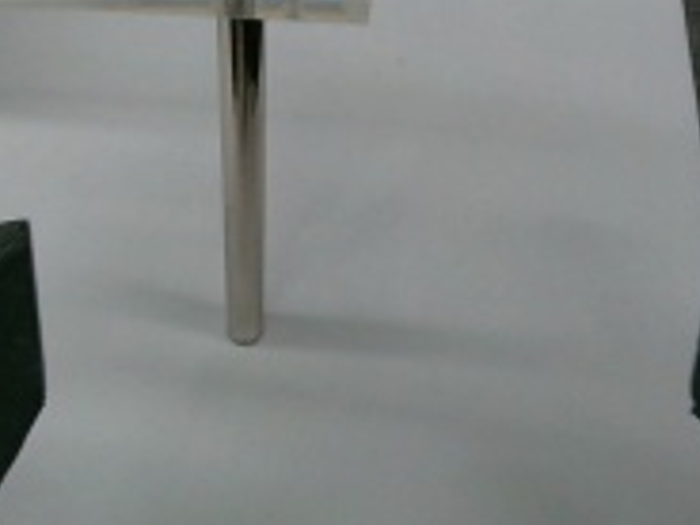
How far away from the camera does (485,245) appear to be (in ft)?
0.491

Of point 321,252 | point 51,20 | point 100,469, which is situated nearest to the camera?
point 100,469

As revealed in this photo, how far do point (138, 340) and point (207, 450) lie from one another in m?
0.022

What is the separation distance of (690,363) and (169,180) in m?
0.096

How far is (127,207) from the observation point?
148 mm

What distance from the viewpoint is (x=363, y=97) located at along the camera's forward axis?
0.166 metres

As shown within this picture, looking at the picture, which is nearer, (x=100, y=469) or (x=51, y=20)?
(x=100, y=469)

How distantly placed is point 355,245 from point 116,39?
7.1cm

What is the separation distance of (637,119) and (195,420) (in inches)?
4.13

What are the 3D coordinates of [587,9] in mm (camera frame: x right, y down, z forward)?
(53, -57, 184)

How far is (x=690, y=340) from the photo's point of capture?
0.469 ft

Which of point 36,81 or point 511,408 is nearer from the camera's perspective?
point 511,408

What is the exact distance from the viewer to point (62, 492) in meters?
0.121

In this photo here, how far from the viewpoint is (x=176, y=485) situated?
4.83 inches

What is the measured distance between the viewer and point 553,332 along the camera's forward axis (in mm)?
141

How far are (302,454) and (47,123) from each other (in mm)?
82

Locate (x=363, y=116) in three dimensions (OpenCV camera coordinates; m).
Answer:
(0.002, -0.029, 0.163)

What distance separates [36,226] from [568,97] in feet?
0.352

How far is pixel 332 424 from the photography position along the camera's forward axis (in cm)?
13.0

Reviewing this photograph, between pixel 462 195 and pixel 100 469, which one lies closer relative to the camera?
pixel 100 469

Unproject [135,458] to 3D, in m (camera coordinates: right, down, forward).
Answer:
(-0.032, 0.029, 0.124)

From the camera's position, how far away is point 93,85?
0.163m

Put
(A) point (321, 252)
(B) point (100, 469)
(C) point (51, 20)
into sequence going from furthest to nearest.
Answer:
1. (C) point (51, 20)
2. (A) point (321, 252)
3. (B) point (100, 469)
